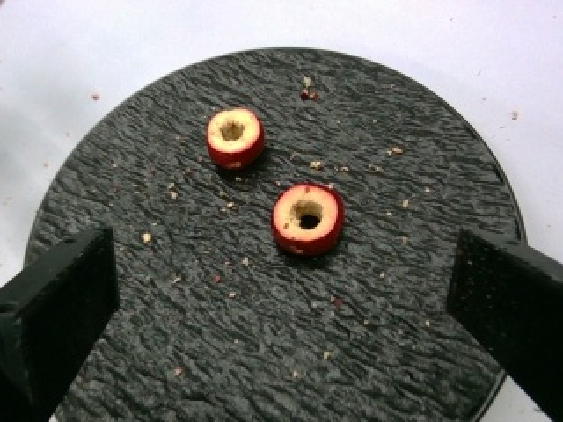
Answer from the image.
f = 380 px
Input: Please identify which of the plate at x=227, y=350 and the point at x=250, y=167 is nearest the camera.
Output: The plate at x=227, y=350
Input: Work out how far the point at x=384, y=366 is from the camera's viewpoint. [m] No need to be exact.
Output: 0.14m
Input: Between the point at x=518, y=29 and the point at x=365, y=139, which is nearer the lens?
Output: The point at x=365, y=139
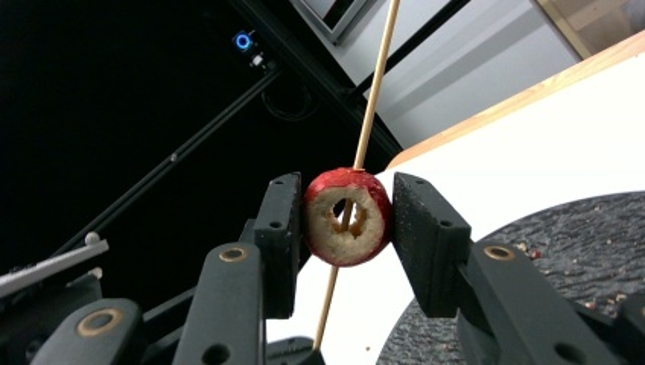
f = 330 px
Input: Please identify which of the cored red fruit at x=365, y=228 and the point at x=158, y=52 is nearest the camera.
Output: The cored red fruit at x=365, y=228
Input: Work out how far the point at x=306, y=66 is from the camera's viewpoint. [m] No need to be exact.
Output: 1.40m
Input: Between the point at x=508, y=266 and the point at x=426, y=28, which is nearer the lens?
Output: The point at x=508, y=266
